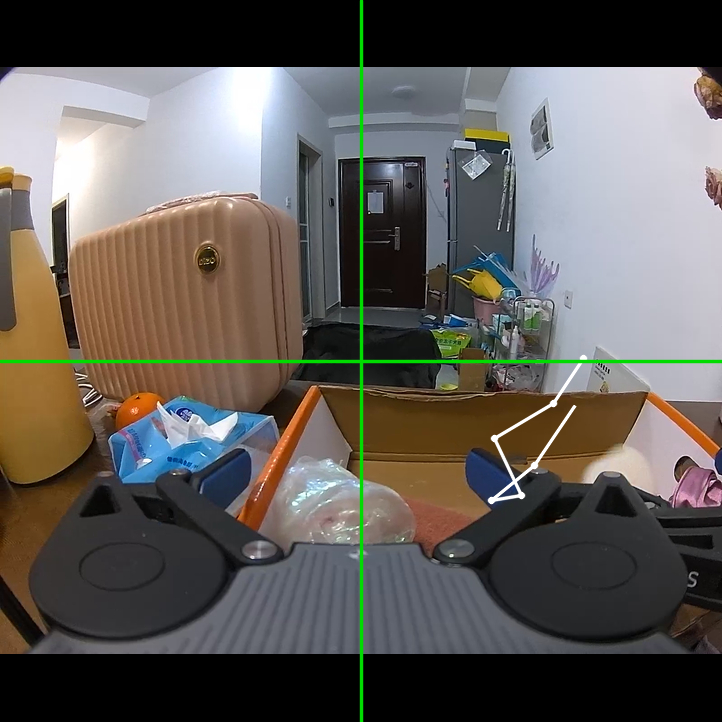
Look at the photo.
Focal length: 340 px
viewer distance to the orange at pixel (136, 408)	27.7 centimeters
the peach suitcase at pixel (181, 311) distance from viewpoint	29.9 centimeters
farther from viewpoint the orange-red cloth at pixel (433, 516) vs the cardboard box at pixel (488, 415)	the cardboard box
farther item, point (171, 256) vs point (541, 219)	point (541, 219)
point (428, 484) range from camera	25.5 centimeters
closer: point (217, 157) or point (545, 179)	point (545, 179)
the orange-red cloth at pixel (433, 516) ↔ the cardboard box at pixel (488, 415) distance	11.4 centimeters
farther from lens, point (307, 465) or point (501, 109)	point (501, 109)
